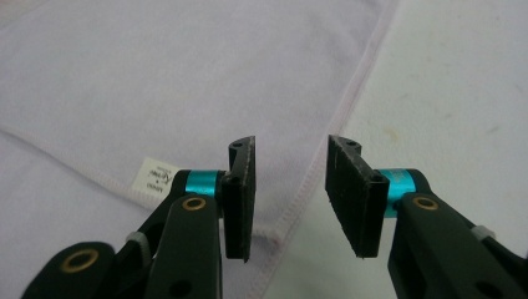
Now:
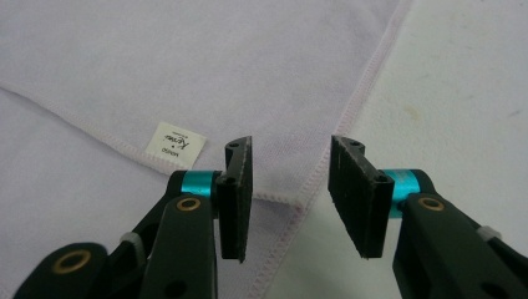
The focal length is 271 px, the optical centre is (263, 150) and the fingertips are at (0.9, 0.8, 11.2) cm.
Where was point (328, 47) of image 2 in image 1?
[307, 73]
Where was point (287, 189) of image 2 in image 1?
[267, 221]
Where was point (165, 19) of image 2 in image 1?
[152, 52]
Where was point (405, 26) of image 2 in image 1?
[384, 46]
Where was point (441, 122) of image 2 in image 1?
[420, 143]
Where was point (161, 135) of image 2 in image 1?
[146, 170]
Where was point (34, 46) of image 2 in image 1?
[29, 87]
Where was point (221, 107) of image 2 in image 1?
[204, 139]
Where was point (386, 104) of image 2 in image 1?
[366, 126]
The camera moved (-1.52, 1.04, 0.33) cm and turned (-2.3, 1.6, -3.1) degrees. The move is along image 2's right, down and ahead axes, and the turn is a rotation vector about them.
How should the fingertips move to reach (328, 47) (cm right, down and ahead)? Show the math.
Match in image 1: (307, 73)
Lens distortion: small
Corrected for the turn = (307, 73) rotated by (2.3, -1.6, 3.1) degrees = (304, 64)
Parallax in x = 304 - 328 = -24 px
Pixels from centre = 304 - 263 = 41 px
Depth = (focal length * move right - pixels from centre * move ahead) / parallax = (271 * (-1.52) - 41 * 0.33) / (-24) = (-411.92 - 13.53) / (-24) = -425.45 / (-24) = 17.7 cm
Right of the camera = (x - centre x) * depth / focal length = (328 - 263) * 17.7 / 271 = 4.2 cm
Down from the camera = (y - centre y) * depth / focal length = (47 - 150) * 17.7 / 271 = -6.7 cm
Offset = (right, down, depth) - fingertips = (4.2, -6.7, 17.7) - (0.9, 0.8, 11.2) = (3.3, -7.5, 6.5) cm
Between the fingers? no
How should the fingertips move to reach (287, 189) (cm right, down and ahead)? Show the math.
Match in image 1: (267, 221)
Lens distortion: small
Corrected for the turn = (267, 221) rotated by (2.3, -1.6, 3.1) degrees = (256, 209)
Parallax in x = 256 - 287 = -31 px
Pixels from centre = 256 - 263 = -7 px
Depth = (focal length * move right - pixels from centre * move ahead) / parallax = (271 * (-1.52) - (-7) * 0.33) / (-31) = (-411.92 - (-2.31)) / (-31) = -409.61 / (-31) = 13.2 cm
Right of the camera = (x - centre x) * depth / focal length = (287 - 263) * 13.2 / 271 = 1.2 cm
Down from the camera = (y - centre y) * depth / focal length = (189 - 150) * 13.2 / 271 = 1.9 cm
Offset = (right, down, depth) - fingertips = (1.2, 1.9, 13.2) - (0.9, 0.8, 11.2) = (0.3, 1.1, 2.0) cm
Between the fingers? no
